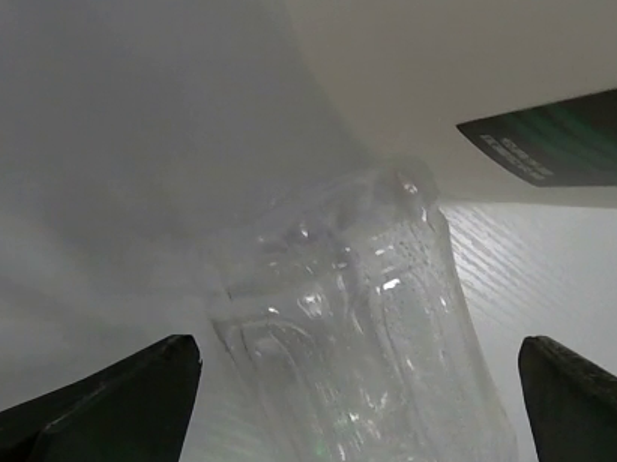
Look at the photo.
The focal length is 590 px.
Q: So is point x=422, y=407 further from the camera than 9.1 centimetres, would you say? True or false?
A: True.
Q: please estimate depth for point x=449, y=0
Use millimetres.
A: Approximately 109 millimetres.
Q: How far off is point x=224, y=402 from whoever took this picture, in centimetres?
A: Approximately 17.3 centimetres.
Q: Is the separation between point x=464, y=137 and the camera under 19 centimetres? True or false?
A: True.
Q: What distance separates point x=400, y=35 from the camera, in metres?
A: Approximately 0.130 metres.
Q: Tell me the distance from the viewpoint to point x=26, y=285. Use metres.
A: Approximately 0.158 metres.
